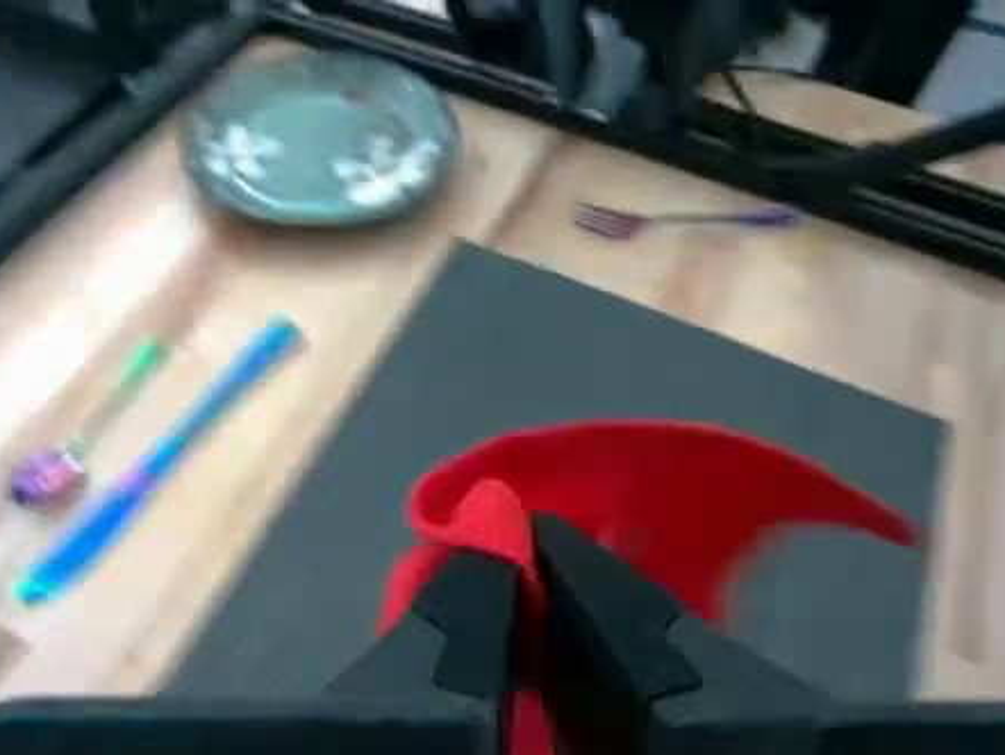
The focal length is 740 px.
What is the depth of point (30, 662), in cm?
38.1
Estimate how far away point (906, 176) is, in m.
0.588
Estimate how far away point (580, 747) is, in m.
0.075
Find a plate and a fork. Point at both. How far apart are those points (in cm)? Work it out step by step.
Plate: at (319, 144), depth ~ 59.1 cm
Fork: at (612, 223), depth ~ 57.1 cm
Gap in the image plane ~ 24.2 cm
Depth gap = 59.1 - 57.1 = 2.0 cm
Total distance = sqrt(gap in the image plane**2 + depth gap**2) = sqrt(24.2**2 + 2.0**2) = 24.3 cm
